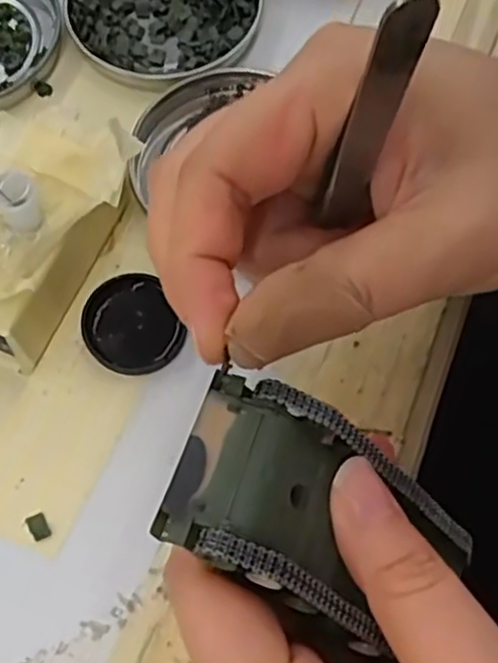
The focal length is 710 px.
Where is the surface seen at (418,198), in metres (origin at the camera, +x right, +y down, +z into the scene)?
(0.038, -0.030, 0.167)

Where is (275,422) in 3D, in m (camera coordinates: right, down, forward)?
(0.006, 0.021, 0.163)

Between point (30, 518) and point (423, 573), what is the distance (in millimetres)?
127

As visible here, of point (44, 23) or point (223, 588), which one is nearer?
point (223, 588)

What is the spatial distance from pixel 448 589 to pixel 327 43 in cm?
12.2

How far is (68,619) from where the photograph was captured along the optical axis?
0.211m

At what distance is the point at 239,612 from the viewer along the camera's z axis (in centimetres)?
14.7

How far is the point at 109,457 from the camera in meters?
0.231

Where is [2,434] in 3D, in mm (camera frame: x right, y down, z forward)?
(-84, 35, 233)

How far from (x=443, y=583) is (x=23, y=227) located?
15.9cm

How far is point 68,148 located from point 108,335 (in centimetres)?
6.4

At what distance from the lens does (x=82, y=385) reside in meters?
0.240

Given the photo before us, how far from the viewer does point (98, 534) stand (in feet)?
0.727

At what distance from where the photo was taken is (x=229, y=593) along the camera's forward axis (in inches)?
5.85

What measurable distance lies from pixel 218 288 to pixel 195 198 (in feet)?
0.068

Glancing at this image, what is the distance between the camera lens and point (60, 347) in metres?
0.246

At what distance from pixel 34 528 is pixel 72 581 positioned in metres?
0.021

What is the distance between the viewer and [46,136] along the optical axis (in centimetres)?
23.9

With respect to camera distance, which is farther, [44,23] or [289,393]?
[44,23]

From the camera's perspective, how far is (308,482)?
0.164 meters
